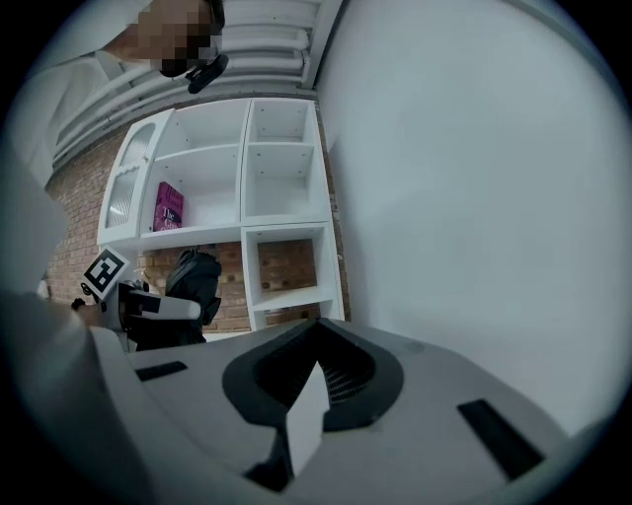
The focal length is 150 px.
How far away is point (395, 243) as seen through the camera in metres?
0.46

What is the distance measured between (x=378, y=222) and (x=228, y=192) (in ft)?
2.29

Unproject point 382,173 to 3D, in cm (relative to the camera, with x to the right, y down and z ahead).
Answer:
(22.9, -26.8, 47.9)

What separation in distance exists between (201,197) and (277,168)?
40.8cm

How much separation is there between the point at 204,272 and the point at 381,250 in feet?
1.75

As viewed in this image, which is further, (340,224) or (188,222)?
(340,224)

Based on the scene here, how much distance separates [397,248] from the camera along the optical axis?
453 millimetres

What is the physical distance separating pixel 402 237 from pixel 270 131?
33.81 inches

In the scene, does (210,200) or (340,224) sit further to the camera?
(340,224)

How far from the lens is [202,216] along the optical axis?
60.1 centimetres

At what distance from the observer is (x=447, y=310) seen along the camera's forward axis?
0.926 feet

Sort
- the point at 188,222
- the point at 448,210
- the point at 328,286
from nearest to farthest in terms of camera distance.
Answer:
the point at 448,210 < the point at 328,286 < the point at 188,222

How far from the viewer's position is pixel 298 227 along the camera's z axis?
1.538 feet

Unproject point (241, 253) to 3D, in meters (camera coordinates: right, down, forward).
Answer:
(-0.390, 0.032, 0.701)

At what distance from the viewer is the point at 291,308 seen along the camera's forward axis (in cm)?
73.4

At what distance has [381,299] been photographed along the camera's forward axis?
54.0 cm

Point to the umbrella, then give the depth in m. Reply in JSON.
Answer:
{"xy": [193, 280], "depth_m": 0.184}

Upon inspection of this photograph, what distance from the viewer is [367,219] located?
598 millimetres
